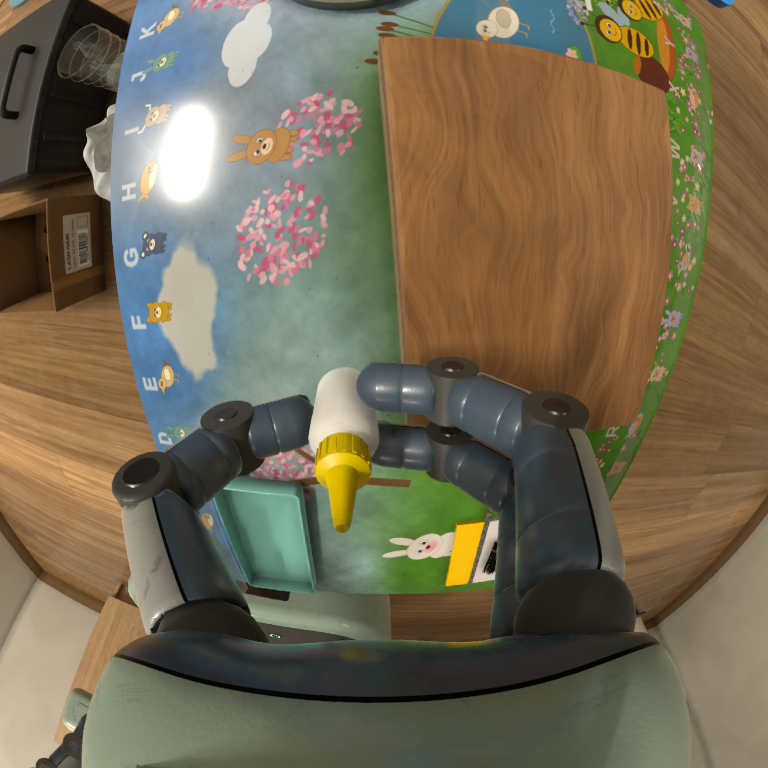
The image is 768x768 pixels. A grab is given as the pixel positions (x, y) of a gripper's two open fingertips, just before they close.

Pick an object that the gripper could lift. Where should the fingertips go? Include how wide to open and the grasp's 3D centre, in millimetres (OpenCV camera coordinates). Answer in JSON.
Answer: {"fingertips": [[34, 318], [39, 292]], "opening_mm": 54, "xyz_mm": [-548, -123, 326]}

